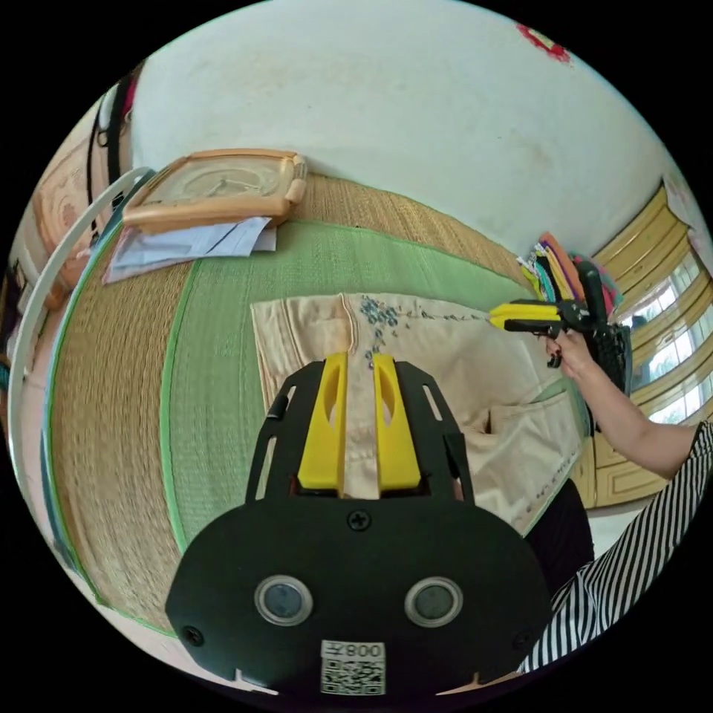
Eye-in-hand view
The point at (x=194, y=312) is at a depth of 20.1 centimeters.
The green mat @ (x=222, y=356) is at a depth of 19.8 centimeters.
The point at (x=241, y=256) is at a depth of 25.1 centimeters.
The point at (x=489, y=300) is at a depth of 44.6 centimeters.
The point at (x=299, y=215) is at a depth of 32.2 centimeters.
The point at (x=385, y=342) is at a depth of 26.6 centimeters.
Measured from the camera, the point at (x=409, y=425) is 8.0 centimeters away.
